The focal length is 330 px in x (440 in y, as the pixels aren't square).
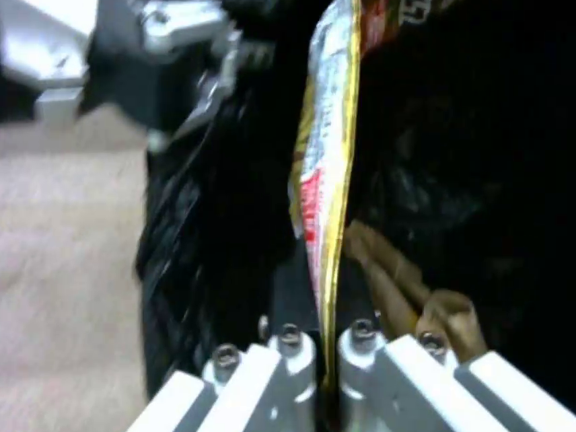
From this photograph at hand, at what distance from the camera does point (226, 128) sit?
191 millimetres

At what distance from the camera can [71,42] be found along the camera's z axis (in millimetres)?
124

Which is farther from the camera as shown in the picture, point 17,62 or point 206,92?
point 206,92

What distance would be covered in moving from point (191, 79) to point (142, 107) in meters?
0.023

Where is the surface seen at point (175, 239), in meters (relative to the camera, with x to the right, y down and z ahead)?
(-0.059, 0.009, 0.175)

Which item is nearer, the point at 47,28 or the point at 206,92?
the point at 47,28

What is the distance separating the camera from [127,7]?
128 millimetres

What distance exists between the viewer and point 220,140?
0.625 feet

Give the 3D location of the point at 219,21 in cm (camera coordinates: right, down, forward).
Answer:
(-3.0, -6.5, 14.8)

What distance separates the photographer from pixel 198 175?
183 millimetres

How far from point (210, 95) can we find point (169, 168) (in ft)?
0.128

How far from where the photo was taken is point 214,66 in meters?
0.158

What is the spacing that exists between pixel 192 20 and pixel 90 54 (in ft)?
0.133

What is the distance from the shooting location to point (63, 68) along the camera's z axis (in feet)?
0.411

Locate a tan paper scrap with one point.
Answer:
(400, 280)

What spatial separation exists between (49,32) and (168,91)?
0.043 metres

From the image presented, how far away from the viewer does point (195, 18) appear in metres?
0.137
